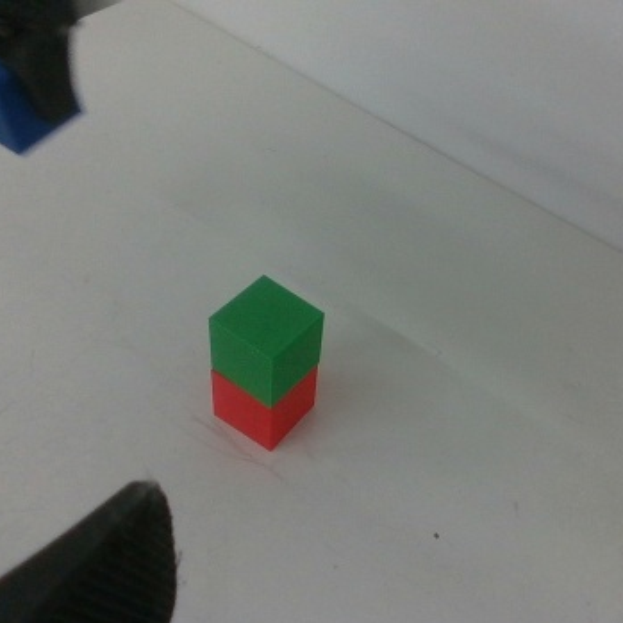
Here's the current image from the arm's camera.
the green cube @ (265, 329) lateral offset (centimeters): left: 7.5
axial distance tip to the green cube @ (265, 329) (centimeters): 34.3
